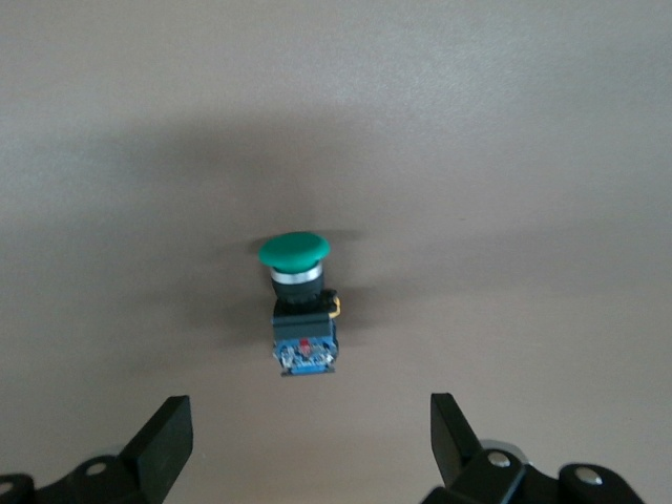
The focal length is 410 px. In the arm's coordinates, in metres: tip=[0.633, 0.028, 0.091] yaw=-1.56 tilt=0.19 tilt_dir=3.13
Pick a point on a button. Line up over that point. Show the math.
Button: pixel (299, 305)
Where the gripper would land: (318, 328)
Offset right in the picture ≈ -0.010 m
Offset up in the picture ≈ 0.012 m
Picture right, in the arm's axes = (cos(yaw), sin(yaw)) = (cos(-1.56), sin(-1.56)) = (0.011, -1.000)
Picture up, in the arm's axes = (-sin(yaw), cos(yaw)) = (1.000, 0.011)
Move = offset right · picture right + offset up · picture up = -0.010 · (0.011, -1.000) + 0.012 · (1.000, 0.011) = (0.012, 0.010) m
Target = tip + move = (0.633, 0.028) + (0.012, 0.010) = (0.645, 0.038) m
Distance to move = √(0.012² + 0.010²) = 0.016 m
Lined up to begin with (within 0.02 m)? 0.016 < 0.02, so yes
